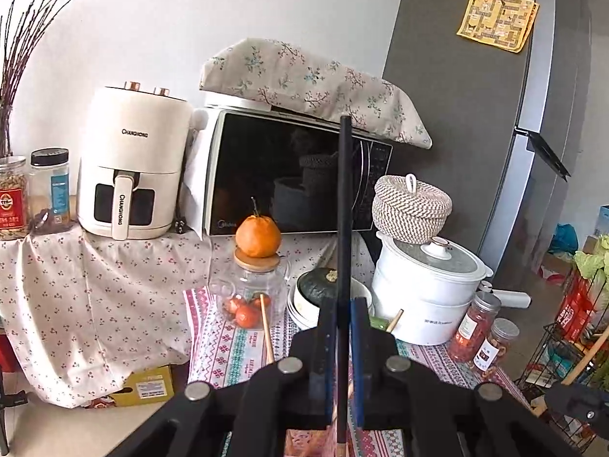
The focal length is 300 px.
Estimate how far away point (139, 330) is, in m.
0.54
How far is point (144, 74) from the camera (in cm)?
56.8
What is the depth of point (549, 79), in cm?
56.1
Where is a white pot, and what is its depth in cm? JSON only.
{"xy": [432, 281], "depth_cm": 50.8}
